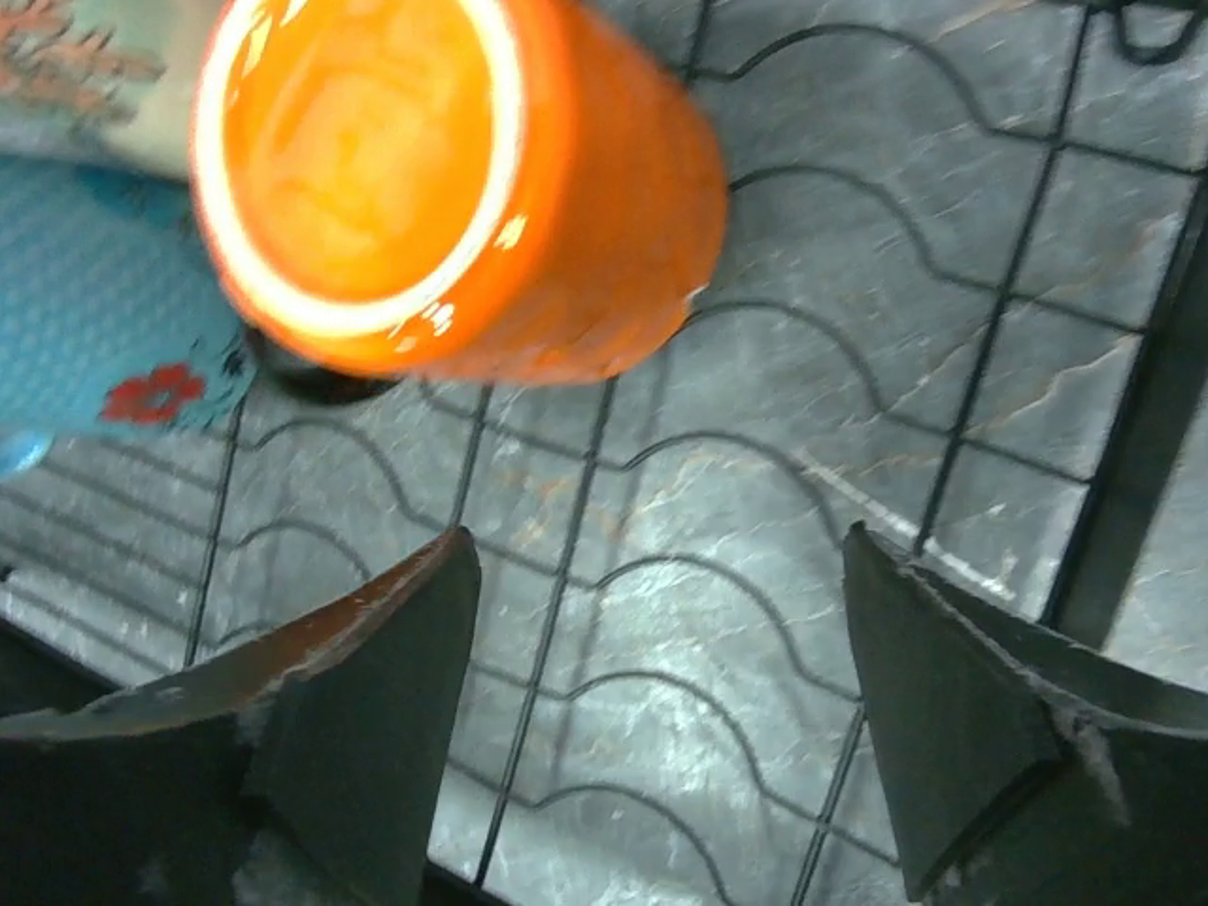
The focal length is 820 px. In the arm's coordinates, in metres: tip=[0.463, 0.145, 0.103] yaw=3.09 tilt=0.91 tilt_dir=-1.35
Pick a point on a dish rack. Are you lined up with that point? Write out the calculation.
Dish rack: pixel (1014, 159)
Going straight down, the gripper lands at: (763, 506)
Offset right in the image ≈ 0.066 m
Offset up in the image ≈ 0.092 m
Image right, in the arm's axes = (cos(yaw), sin(yaw)) = (cos(3.09), sin(3.09)) = (-0.999, 0.052)
Image up, in the arm's axes = (-sin(yaw), cos(yaw)) = (-0.052, -0.999)
Move = offset right × image right + offset up × image up = 0.066 × (-0.999, 0.052) + 0.092 × (-0.052, -0.999) = (-0.071, -0.088) m
Target = tip + move = (0.463, 0.145) + (-0.071, -0.088) = (0.392, 0.057) m
Length of the move = √((-0.071)² + (-0.088)²) = 0.113 m
Lined up (within 0.02 m)? 0.113 ≥ 0.02, so no
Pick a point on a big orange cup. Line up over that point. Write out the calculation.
Big orange cup: pixel (463, 187)
Going straight down, the gripper lands at: (763, 506)
Offset right in the image ≈ -0.027 m
Offset up in the image ≈ 0.062 m
Image right, in the arm's axes = (cos(yaw), sin(yaw)) = (cos(3.09), sin(3.09)) = (-0.999, 0.052)
Image up, in the arm's axes = (-sin(yaw), cos(yaw)) = (-0.052, -0.999)
Move = offset right × image right + offset up × image up = -0.027 × (-0.999, 0.052) + 0.062 × (-0.052, -0.999) = (0.024, -0.063) m
Target = tip + move = (0.463, 0.145) + (0.024, -0.063) = (0.487, 0.082) m
Length of the move = √(0.024² + (-0.063)²) = 0.067 m
Lined up before the move (within 0.02 m)? 0.067 ≥ 0.02, so no
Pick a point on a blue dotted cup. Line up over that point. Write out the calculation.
Blue dotted cup: pixel (57, 329)
Going straight down, the gripper lands at: (763, 506)
Offset right in the image ≈ -0.159 m
Offset up in the image ≈ 0.047 m
Image right, in the arm's axes = (cos(yaw), sin(yaw)) = (cos(3.09), sin(3.09)) = (-0.999, 0.052)
Image up, in the arm's axes = (-sin(yaw), cos(yaw)) = (-0.052, -0.999)
Move = offset right × image right + offset up × image up = -0.159 × (-0.999, 0.052) + 0.047 × (-0.052, -0.999) = (0.156, -0.055) m
Target = tip + move = (0.463, 0.145) + (0.156, -0.055) = (0.619, 0.090) m
Length of the move = √(0.156² + (-0.055)²) = 0.165 m
Lined up before the move (within 0.02 m)? 0.165 ≥ 0.02, so no
